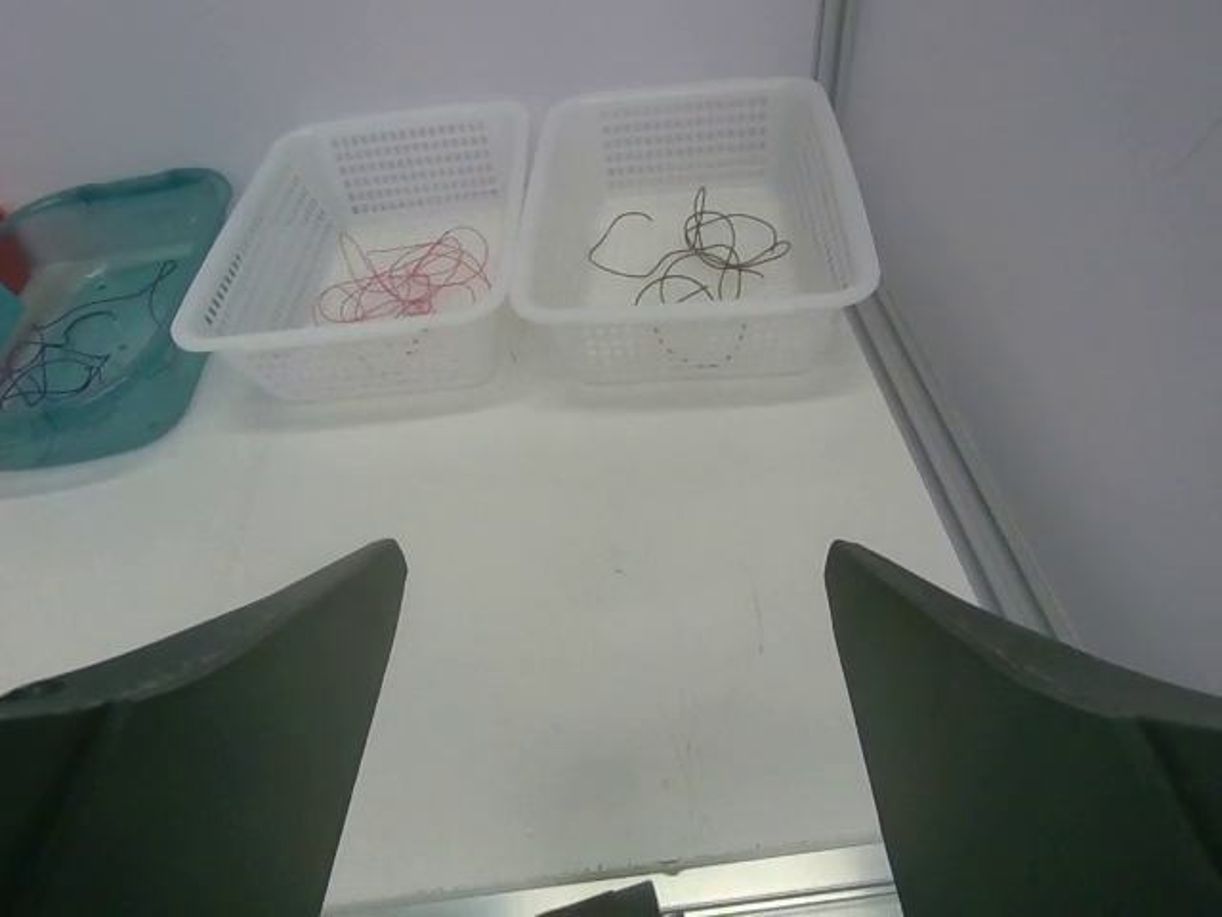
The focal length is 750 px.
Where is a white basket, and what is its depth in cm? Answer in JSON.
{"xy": [757, 142], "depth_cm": 75.9}
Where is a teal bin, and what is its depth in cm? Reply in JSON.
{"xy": [146, 239], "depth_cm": 82.1}
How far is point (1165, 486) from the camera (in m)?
0.386
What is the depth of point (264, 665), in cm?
8.9
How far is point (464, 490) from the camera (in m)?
0.568
